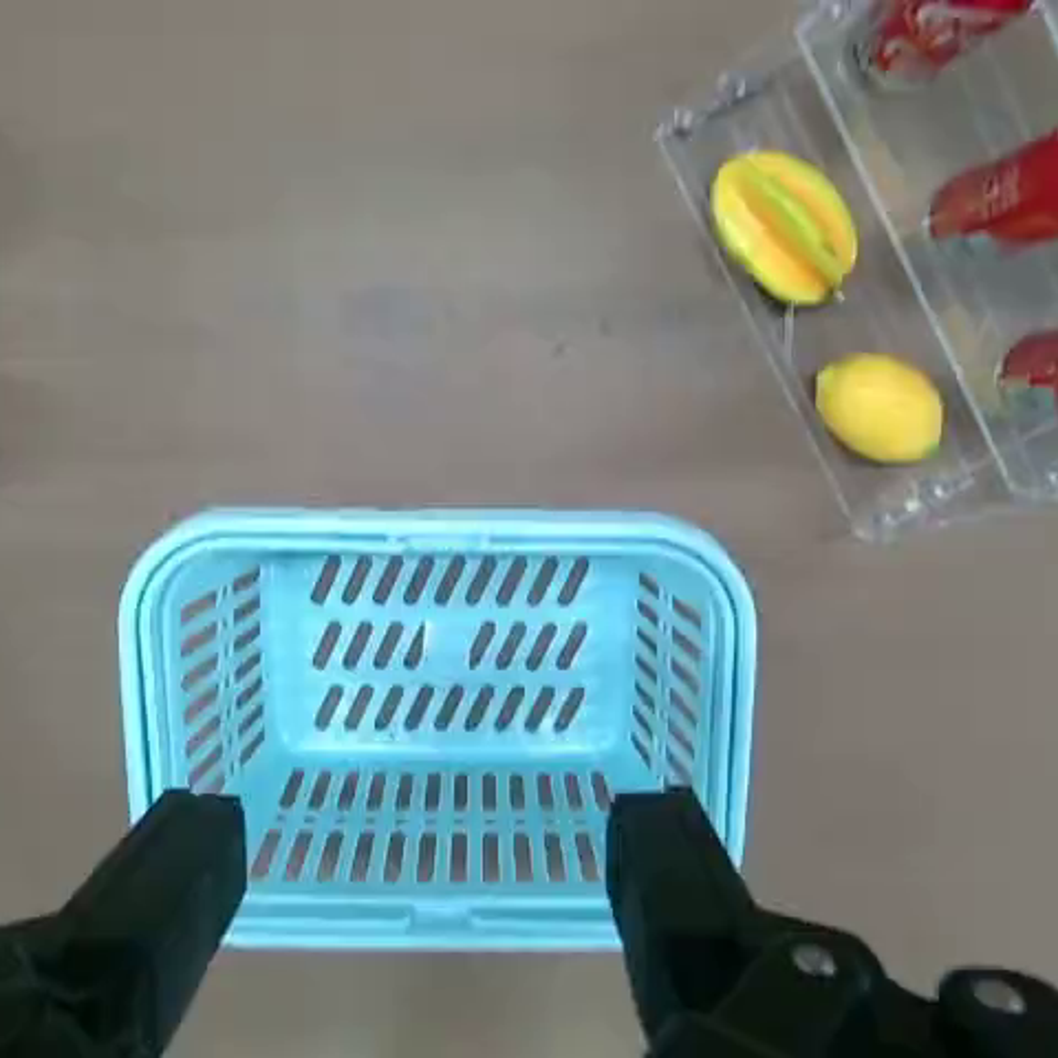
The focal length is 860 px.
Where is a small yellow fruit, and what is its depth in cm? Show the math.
Location: (878, 408)
Edge pixels: (816, 408), (944, 408)
Span in pixels = 944 - 816 = 128 px
Physical span ≈ 7.9 cm
Distance = focal length · physical span / span in pixels = 860 · 7.9 / 128 = 53.1 cm
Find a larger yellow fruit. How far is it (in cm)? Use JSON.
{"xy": [785, 221], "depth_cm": 51.3}
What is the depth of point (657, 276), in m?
0.577
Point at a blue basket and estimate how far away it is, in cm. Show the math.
Location: (437, 530)
Edge pixels: (122, 730), (752, 730)
Span in pixels = 752 - 122 = 630 px
Physical span ≈ 32.9 cm
Distance = focal length · physical span / span in pixels = 860 · 32.9 / 630 = 44.9 cm
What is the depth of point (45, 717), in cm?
62.9
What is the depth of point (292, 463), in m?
0.598
